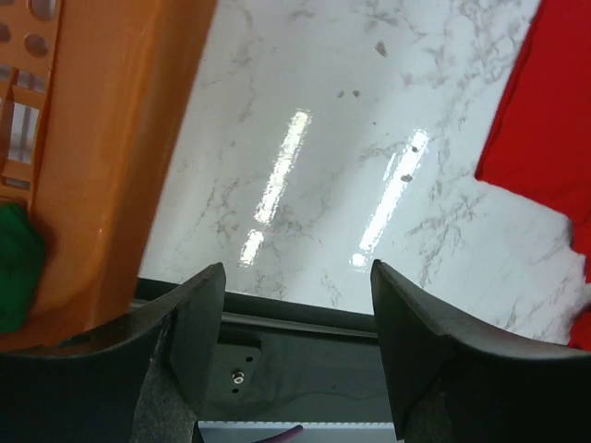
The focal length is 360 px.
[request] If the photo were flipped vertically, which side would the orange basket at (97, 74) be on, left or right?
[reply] Left
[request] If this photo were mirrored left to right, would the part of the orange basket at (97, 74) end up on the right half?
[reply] Yes
